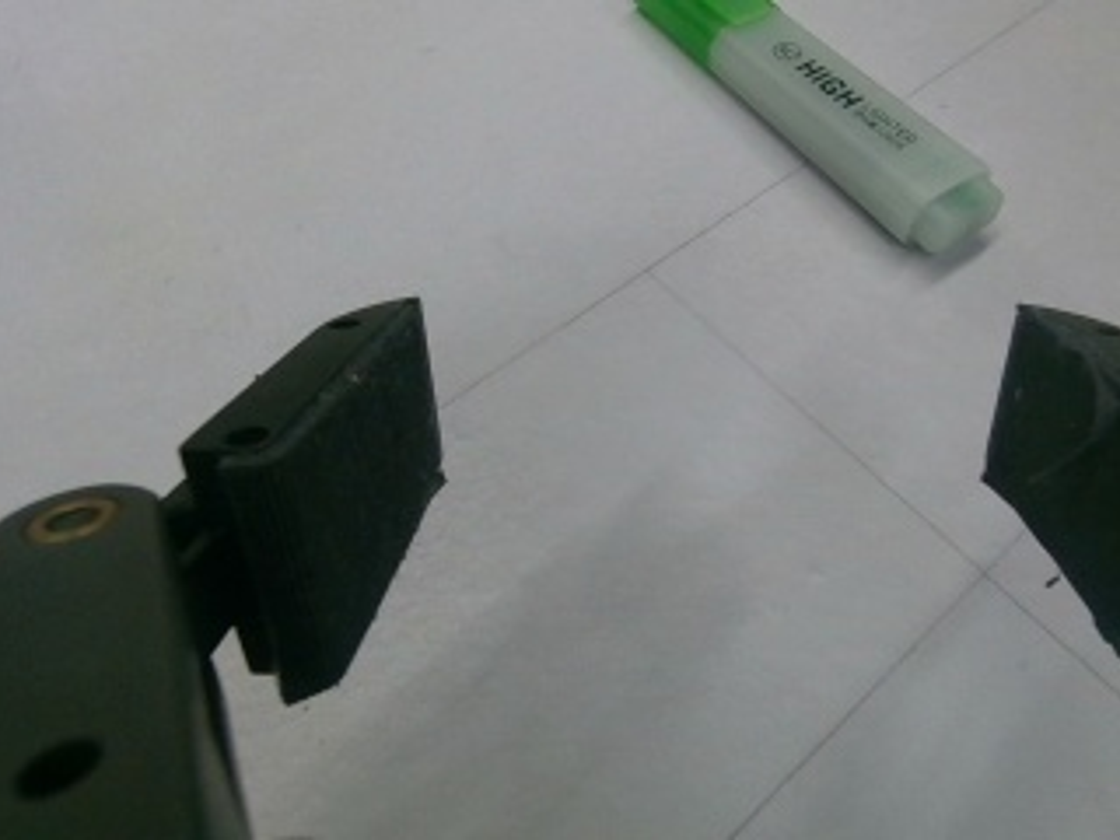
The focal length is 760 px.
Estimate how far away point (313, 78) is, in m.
0.20
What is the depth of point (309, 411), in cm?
7.5
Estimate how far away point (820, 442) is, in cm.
14.8
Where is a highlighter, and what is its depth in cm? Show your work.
Location: (834, 110)
Opposite edges: (788, 145), (849, 64)
Apparent size = sqrt((849 - 788)^2 + (145 - 64)^2) = 101 px
Actual size: about 2.4 cm
Depth = focal length * actual size / apparent size = 760 * 2.4 / 101 = 18.1 cm
